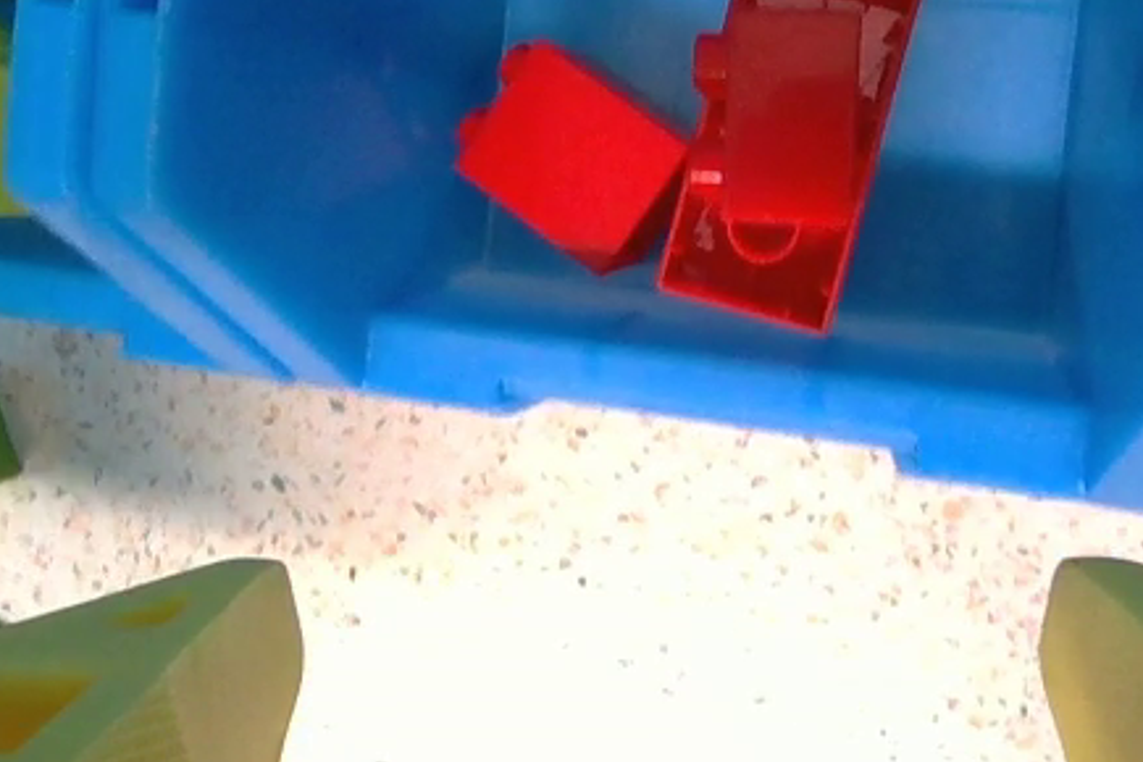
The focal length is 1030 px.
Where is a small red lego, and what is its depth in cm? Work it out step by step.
Position in the image: (574, 151)
Opposite edges: (527, 225), (620, 90)
Span in the image = sqrt((620 - 527)^2 + (225 - 90)^2) = 164 px
True span ≈ 3.2 cm
Depth = focal length * true span / span in the image = 1030 * 3.2 / 164 = 20.1 cm
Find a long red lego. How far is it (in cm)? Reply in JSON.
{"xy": [794, 127], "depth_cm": 16.7}
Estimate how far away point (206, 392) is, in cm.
26.4
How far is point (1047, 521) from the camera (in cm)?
21.8
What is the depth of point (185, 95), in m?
0.140
